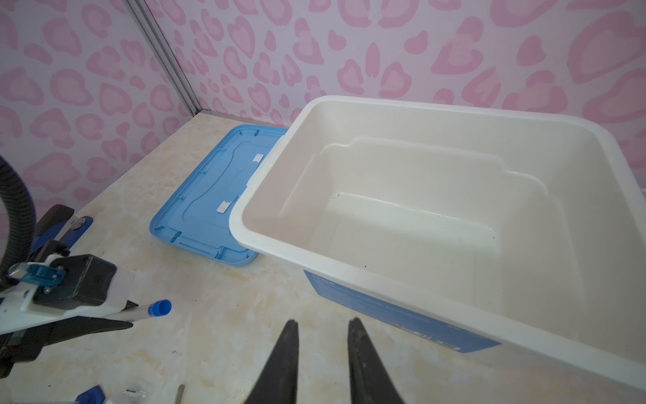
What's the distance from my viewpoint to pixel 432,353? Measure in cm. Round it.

28

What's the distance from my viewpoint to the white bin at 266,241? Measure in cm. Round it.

20

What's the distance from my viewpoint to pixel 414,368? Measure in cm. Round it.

27

